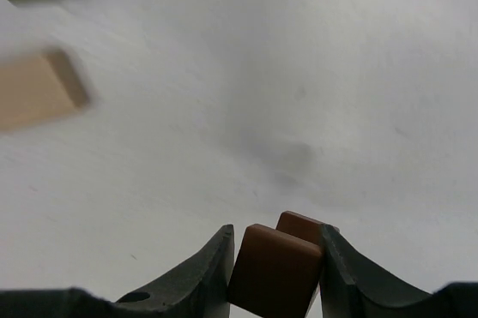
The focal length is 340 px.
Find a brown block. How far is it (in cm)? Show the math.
Pixel: (277, 269)
Edges: (261, 316), (290, 235)
Span in the image = √((290 - 261)² + (316 - 235)²) = 86 px
Physical span ≈ 2.9 cm
Distance from the camera = focal length × physical span / span in the image = 340 × 2.9 / 86 = 11.5 cm
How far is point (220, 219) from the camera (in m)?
0.22
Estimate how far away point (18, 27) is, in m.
0.16
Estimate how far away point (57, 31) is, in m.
0.16
